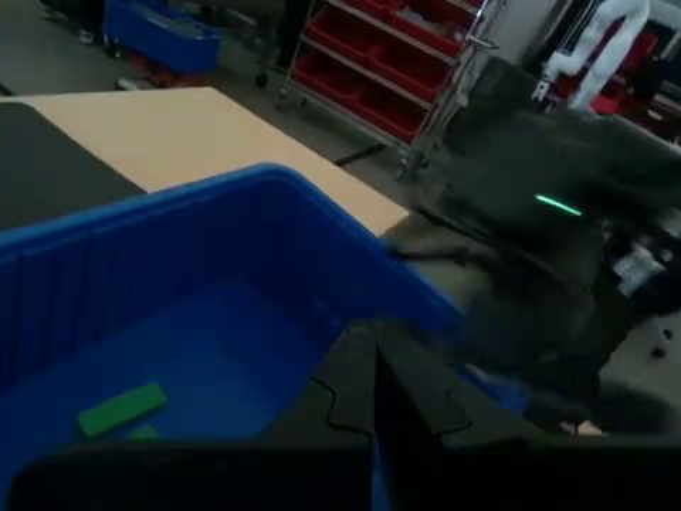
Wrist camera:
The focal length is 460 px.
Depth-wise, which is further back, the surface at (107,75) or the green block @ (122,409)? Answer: the surface at (107,75)
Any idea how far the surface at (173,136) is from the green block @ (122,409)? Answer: roughly 0.70m
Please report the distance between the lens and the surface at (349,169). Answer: roughly 3.29m
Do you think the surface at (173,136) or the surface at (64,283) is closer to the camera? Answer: the surface at (64,283)
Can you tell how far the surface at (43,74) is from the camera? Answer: roughly 2.68m
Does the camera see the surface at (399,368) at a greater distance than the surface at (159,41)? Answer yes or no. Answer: no
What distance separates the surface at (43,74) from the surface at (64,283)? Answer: roughly 2.93m
